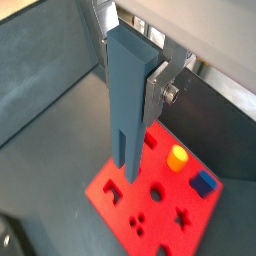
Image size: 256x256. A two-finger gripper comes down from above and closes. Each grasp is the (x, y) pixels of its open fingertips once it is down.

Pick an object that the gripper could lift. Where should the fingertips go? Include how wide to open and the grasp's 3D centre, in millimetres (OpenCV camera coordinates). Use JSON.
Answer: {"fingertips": [[166, 151], [184, 170]], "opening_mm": 51, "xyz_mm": [119, 58, 367]}

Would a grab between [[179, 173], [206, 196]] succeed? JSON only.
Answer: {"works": false, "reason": "finger_hits_object"}

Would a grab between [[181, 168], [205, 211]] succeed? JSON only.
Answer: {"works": false, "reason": "slips"}

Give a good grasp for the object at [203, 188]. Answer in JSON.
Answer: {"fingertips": [[183, 183], [219, 186]]}

